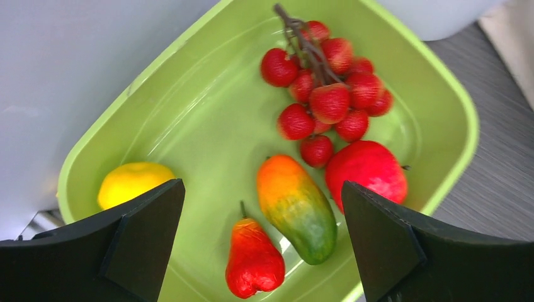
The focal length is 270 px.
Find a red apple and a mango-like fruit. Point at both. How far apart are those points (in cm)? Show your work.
Red apple: pixel (366, 176), depth ≈ 25.0 cm
Mango-like fruit: pixel (296, 207), depth ≈ 26.5 cm
Offset in the image plane ≈ 7.0 cm
Depth offset = 26.5 - 25.0 = 1.5 cm
Distance = √(offset in the image plane² + depth offset²) = √(7.0² + 1.5²) = 7.2 cm
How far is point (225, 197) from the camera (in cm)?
31.9
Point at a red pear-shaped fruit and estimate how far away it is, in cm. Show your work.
Pixel: (253, 261)
Opposite edges: (229, 248), (281, 256)
Size in pixels = √((281 - 229)² + (256 - 248)²) = 53 px
True size ≈ 5.3 cm
Distance = focal length × true size / size in pixels = 270 × 5.3 / 53 = 27.0 cm
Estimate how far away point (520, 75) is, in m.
0.326
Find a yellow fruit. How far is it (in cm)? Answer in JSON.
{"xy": [129, 182], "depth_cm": 26.4}
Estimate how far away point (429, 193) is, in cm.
25.1
